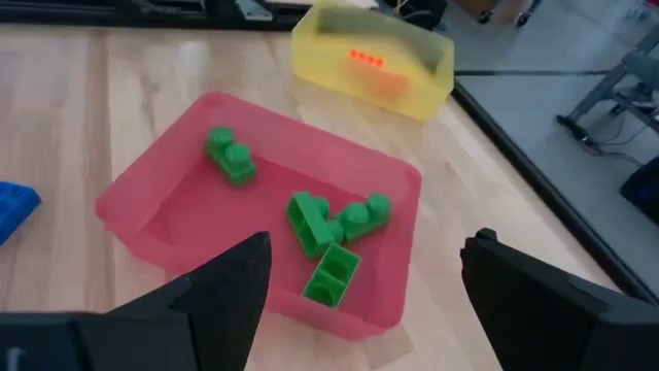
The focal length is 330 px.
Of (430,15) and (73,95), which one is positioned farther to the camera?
(430,15)

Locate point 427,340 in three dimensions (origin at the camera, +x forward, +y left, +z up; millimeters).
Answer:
(313, -92, -145)

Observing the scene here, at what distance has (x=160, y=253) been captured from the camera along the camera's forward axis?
26.6 centimetres

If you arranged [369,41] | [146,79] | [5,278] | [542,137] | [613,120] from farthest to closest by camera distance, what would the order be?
[613,120] > [542,137] > [369,41] > [146,79] > [5,278]

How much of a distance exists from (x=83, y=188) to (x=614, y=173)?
2833 millimetres

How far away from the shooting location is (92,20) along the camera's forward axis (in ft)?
1.617

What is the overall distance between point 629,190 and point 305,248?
8.463ft

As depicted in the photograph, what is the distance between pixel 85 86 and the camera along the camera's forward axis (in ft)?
1.374

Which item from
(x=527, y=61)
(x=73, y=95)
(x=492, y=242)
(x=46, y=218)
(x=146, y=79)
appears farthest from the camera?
(x=527, y=61)

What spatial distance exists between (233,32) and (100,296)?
469 millimetres

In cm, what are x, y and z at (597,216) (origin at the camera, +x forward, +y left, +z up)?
(187.8, -152.3, -16.9)

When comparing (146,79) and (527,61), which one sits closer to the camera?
(146,79)

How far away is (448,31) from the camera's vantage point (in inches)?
119.59

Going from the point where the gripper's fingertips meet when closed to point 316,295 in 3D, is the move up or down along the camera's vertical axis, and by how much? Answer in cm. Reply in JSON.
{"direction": "down", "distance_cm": 7.6}

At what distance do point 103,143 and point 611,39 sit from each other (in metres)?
5.143

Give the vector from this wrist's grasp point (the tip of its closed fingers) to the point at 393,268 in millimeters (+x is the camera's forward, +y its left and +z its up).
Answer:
(197, -47, -56)

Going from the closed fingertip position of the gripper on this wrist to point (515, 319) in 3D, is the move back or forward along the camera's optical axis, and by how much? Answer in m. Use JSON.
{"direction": "back", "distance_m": 0.032}

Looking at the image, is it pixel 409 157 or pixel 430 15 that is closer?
pixel 409 157

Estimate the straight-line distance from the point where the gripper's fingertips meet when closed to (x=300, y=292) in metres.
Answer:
0.225

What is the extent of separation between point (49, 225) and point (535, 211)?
22.25 inches

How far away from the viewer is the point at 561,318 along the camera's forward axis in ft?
0.208

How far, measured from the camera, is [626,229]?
1867 mm

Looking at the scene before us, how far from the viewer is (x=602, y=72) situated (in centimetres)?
323.7

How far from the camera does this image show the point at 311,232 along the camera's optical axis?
1.061ft

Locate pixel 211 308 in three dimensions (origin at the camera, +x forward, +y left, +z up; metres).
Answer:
(0.066, 0.024, -0.024)

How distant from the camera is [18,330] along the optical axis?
0.035 meters

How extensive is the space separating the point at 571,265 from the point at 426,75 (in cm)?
39.4
